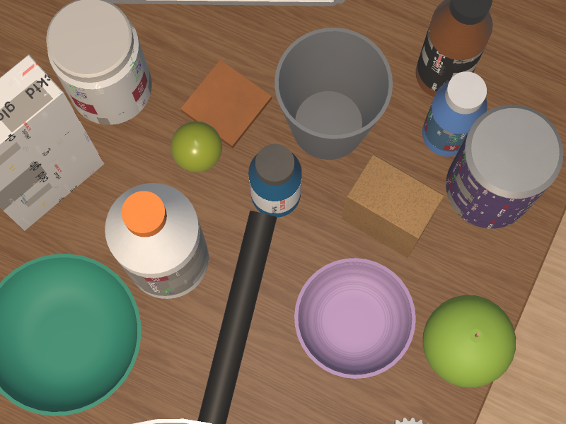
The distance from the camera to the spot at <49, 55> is 85.5cm.
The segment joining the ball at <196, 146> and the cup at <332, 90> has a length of 13.4cm.
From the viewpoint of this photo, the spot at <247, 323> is 84.6cm away.
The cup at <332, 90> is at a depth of 94.2cm.
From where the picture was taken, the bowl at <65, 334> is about 89.5cm away.
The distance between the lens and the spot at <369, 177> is 84.9cm.
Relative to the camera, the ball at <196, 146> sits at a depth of 89.3cm.
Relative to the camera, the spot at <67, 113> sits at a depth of 79.3cm.
